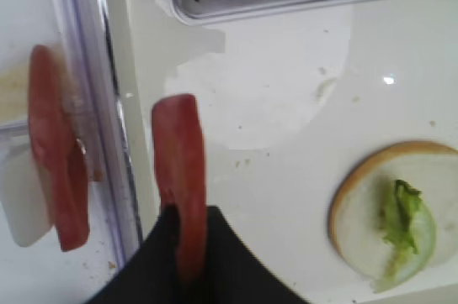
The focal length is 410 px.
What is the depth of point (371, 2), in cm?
20.8
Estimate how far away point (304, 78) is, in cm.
22.0
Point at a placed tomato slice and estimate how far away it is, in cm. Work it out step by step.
Position in the image: (56, 149)
Edge pixels: (30, 59), (84, 244)
Size in pixels = √((84 - 30)² + (244 - 59)²) = 193 px
Actual size ≈ 8.6 cm
Distance = focal length × actual size / size in pixels = 410 × 8.6 / 193 = 18.3 cm
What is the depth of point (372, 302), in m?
0.29
